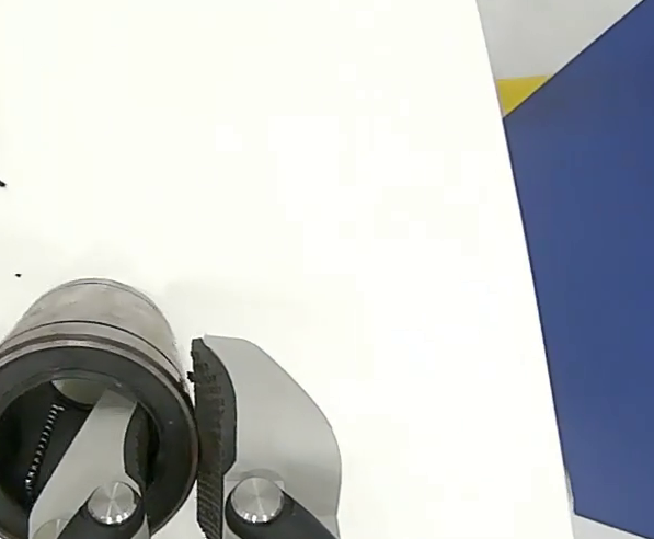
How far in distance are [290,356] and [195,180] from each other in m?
0.072

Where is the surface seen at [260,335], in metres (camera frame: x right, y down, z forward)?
(-0.027, 0.025, 0.185)

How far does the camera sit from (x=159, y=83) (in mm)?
195

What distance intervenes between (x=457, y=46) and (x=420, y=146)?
1.77 inches

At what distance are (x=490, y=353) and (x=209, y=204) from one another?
0.118 metres

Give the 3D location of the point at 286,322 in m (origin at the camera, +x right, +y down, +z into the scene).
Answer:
(-0.018, 0.020, 0.188)

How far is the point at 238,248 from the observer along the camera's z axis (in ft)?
0.622

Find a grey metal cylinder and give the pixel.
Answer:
(82, 373)

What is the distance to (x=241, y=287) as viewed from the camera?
7.36 inches

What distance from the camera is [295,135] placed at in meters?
0.204

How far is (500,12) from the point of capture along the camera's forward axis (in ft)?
3.490

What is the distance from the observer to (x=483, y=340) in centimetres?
20.6

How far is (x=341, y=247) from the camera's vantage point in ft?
0.655

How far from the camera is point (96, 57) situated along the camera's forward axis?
0.192 m

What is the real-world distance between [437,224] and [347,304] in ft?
0.154
